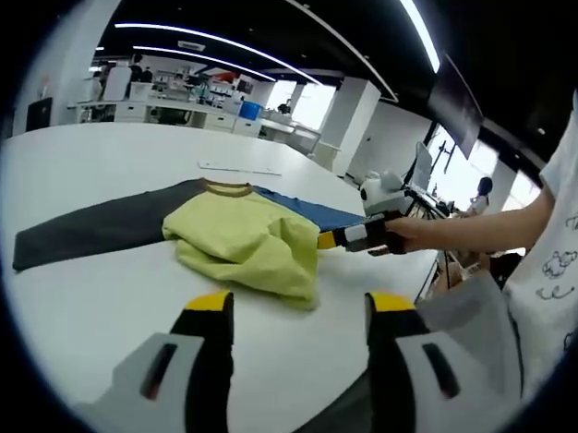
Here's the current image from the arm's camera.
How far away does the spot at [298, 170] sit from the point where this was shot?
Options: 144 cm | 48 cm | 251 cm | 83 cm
83 cm
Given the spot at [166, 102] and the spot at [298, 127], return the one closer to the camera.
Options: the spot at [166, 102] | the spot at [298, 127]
the spot at [166, 102]
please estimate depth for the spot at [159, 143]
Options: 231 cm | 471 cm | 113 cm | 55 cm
55 cm
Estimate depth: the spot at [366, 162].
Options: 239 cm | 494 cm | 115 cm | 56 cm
494 cm
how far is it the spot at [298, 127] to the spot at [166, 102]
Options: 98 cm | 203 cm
203 cm
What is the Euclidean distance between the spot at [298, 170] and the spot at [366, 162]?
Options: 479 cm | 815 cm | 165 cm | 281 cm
479 cm
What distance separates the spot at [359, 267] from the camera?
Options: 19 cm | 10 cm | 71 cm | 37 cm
37 cm
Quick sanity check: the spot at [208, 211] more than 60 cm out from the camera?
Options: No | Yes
No
